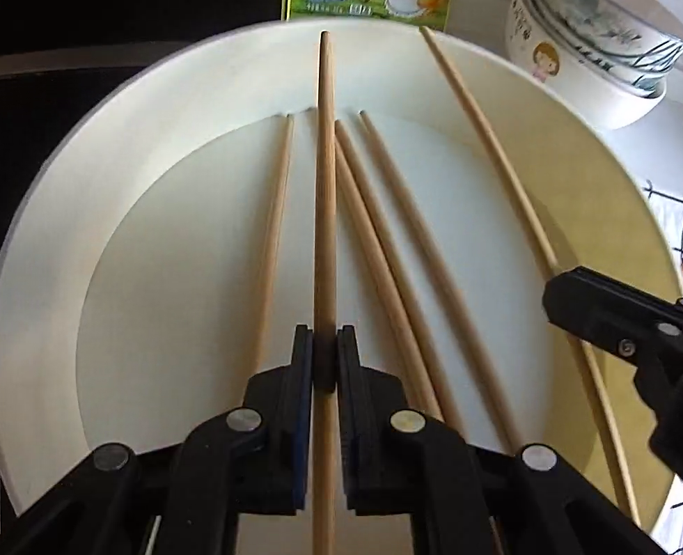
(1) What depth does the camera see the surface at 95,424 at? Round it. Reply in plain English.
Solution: Measured from the camera, the surface at 95,424 is 15 cm away.
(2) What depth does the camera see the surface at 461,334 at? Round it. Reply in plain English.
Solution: Measured from the camera, the surface at 461,334 is 19 cm away.
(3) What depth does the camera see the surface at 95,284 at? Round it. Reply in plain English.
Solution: Measured from the camera, the surface at 95,284 is 17 cm away.
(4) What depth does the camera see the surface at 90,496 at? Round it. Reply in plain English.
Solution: Measured from the camera, the surface at 90,496 is 6 cm away.
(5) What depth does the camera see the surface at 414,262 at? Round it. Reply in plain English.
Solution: Measured from the camera, the surface at 414,262 is 20 cm away.
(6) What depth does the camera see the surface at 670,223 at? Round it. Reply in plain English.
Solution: Measured from the camera, the surface at 670,223 is 26 cm away.
